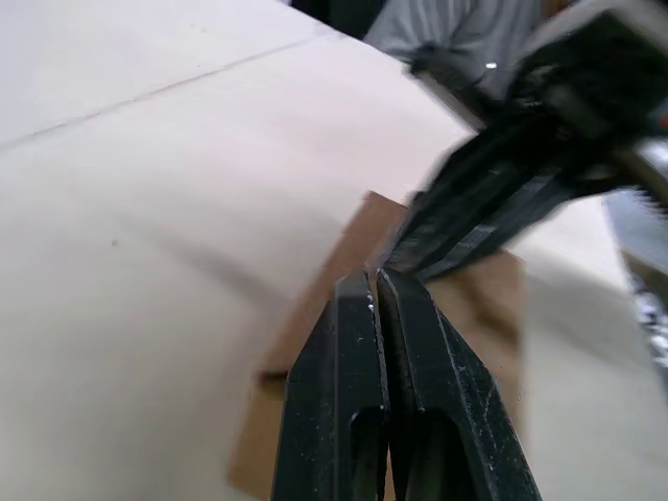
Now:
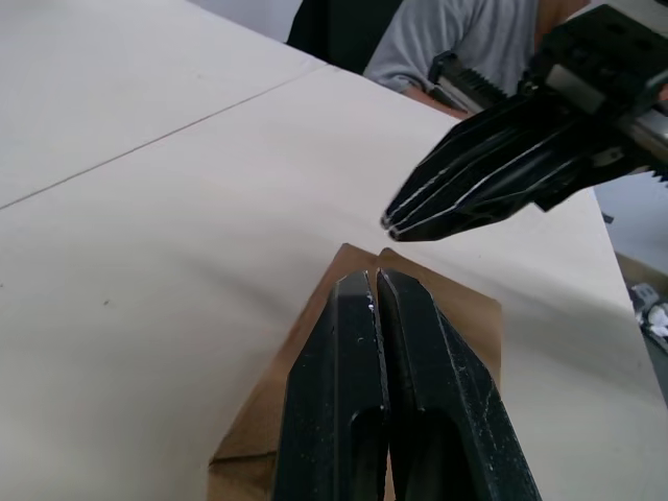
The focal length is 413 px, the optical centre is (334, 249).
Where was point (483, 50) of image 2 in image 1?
[489, 25]
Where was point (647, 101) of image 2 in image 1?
moved
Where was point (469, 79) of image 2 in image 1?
moved
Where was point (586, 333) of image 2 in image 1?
[585, 311]
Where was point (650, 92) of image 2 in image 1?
moved
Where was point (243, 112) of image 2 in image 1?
[248, 72]
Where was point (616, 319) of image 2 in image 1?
[613, 300]
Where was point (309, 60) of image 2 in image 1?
[314, 24]
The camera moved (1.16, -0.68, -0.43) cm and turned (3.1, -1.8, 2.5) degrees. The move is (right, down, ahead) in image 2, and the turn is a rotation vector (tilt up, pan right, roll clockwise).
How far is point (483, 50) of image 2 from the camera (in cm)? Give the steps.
Same point in image 1: (489, 25)
Lens distortion: small
Corrected for the turn = (489, 25) rotated by (-3.1, 1.8, -2.5) degrees = (490, 44)
Parallax in x = 490 - 483 = 7 px, too small to triangulate
Estimated depth ≈ 82.7 cm
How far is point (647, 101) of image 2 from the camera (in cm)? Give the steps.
Same point in image 1: it moved, so can't triangulate
Estimated depth ≈ 11.6 cm
